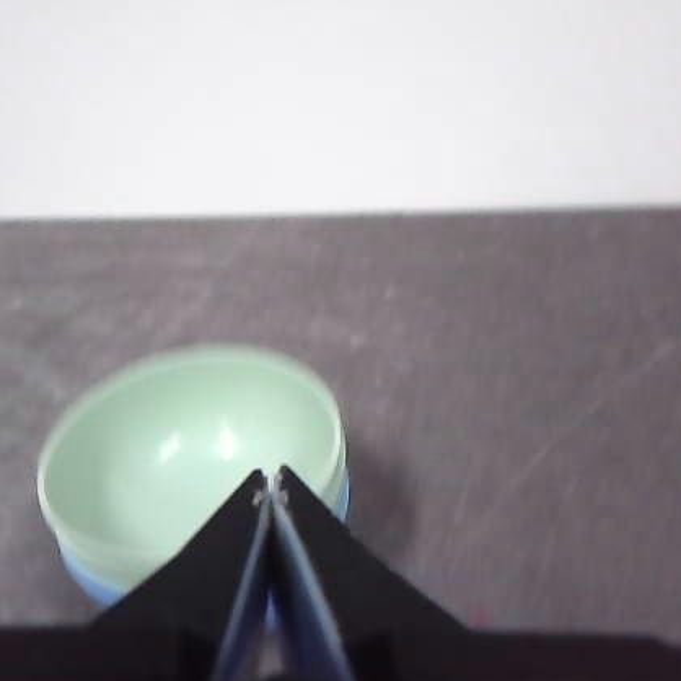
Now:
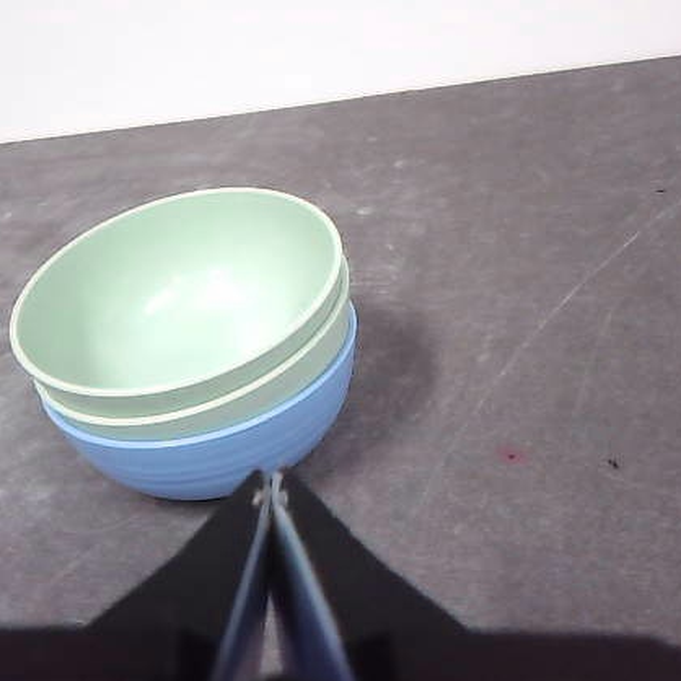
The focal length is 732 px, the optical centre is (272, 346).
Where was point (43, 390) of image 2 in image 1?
[61, 540]
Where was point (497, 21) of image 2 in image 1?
[487, 161]
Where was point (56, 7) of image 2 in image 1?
[79, 106]
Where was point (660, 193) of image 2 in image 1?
[625, 355]
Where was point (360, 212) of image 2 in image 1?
[352, 342]
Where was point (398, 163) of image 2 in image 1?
[389, 292]
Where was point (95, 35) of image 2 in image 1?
[113, 134]
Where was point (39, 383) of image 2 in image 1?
[59, 534]
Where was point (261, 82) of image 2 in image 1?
[265, 191]
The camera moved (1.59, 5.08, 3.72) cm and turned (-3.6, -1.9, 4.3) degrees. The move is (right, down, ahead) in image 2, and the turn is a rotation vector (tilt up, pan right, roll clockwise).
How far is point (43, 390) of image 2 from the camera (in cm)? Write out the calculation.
In image 1: (61, 540)
Lens distortion: small
With the camera's turn undone = (61, 540) rotated by (3.6, 1.9, -4.3) degrees = (103, 504)
Parallax in y = 504 − 390 = 114 px
Pixels from centre = 504 − 346 = 158 px
Depth = (focal length × move down − pixels from centre × move ahead) ÷ parallax = (732 × 5.08 − 158 × 3.72) ÷ 114 = (3718.56 − 587.76) ÷ 114 = 3130.8 ÷ 114 = 27.5 cm
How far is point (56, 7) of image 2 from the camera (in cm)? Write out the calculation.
In image 1: (79, 106)
Lens distortion: small
With the camera's turn undone = (79, 106) rotated by (3.6, 1.9, -4.3) degrees = (81, 71)
Parallax in y = 71 − 7 = 64 px
Pixels from centre = 71 − 346 = -275 px
Depth = (focal length × move down − pixels from centre × move ahead) ÷ parallax = (732 × 5.08 − (-275) × 3.72) ÷ 64 = (3718.56 − (-1023)) ÷ 64 = 4741.56 ÷ 64 = 74.1 cm
